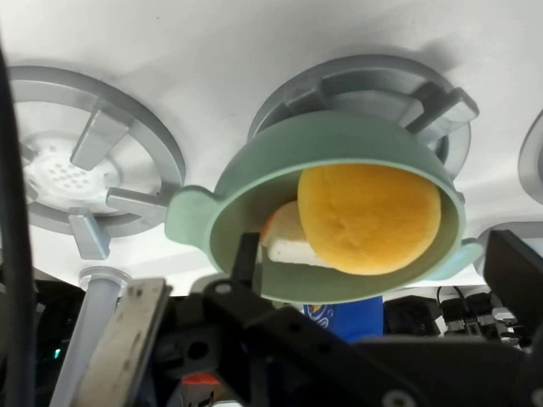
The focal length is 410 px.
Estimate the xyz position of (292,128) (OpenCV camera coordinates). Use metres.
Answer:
(0.009, -0.031, 0.171)

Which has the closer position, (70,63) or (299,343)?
(299,343)

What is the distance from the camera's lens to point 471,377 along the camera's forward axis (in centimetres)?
8.3

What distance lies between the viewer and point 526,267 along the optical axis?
129 millimetres

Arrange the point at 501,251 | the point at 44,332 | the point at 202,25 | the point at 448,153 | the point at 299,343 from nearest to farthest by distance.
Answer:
the point at 299,343 < the point at 501,251 < the point at 202,25 < the point at 448,153 < the point at 44,332

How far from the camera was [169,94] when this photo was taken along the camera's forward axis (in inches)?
8.78

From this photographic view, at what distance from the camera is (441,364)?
8.8 cm

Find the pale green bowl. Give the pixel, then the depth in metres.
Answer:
[330, 138], 0.158 metres

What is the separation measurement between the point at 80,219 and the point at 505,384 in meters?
0.270

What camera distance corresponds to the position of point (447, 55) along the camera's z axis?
0.657ft

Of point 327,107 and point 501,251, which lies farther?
point 327,107

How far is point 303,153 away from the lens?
0.509ft

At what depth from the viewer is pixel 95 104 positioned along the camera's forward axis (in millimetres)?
205

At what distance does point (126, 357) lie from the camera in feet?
0.301

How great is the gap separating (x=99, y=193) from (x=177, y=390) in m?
0.190

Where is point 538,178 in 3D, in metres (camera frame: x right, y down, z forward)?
(0.174, -0.016, 0.259)

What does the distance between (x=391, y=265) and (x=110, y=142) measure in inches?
5.93
